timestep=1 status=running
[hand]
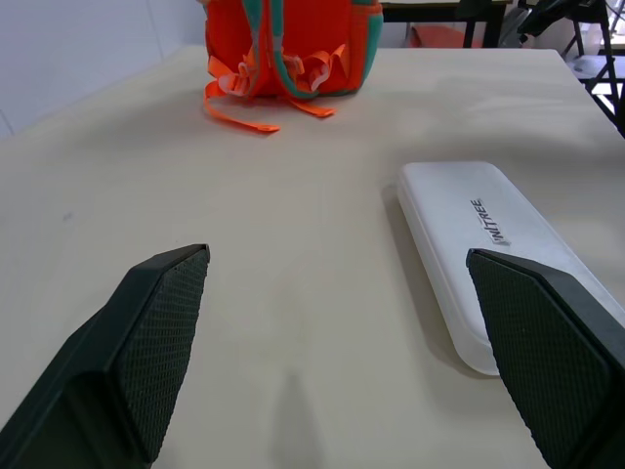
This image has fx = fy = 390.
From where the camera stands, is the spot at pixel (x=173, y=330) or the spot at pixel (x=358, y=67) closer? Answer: spot at pixel (x=173, y=330)
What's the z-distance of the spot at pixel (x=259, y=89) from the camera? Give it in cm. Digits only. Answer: 47.8
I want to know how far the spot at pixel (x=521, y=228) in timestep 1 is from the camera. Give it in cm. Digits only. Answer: 22.1
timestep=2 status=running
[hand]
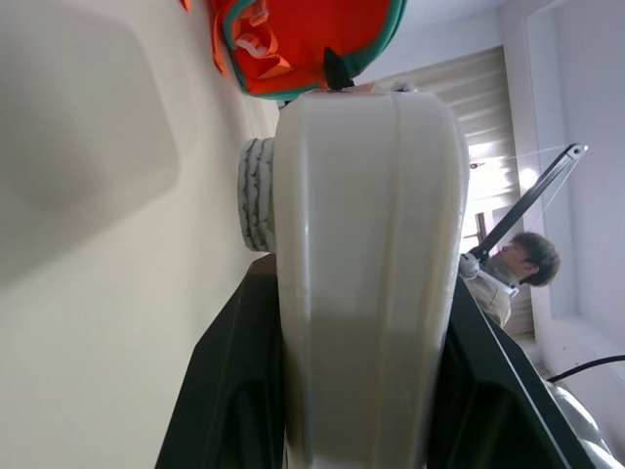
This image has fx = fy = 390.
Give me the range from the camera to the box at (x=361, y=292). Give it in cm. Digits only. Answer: 5.6
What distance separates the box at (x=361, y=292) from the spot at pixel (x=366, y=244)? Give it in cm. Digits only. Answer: 0.7
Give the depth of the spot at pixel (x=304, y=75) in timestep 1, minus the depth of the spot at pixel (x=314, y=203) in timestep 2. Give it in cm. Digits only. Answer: 40.1
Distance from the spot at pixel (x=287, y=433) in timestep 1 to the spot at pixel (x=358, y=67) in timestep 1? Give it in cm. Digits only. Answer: 42.0
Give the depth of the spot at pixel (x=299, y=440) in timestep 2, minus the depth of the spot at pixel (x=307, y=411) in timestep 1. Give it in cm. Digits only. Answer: -10.8
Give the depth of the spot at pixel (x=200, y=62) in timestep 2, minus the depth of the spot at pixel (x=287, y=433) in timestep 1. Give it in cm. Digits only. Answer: 18.4
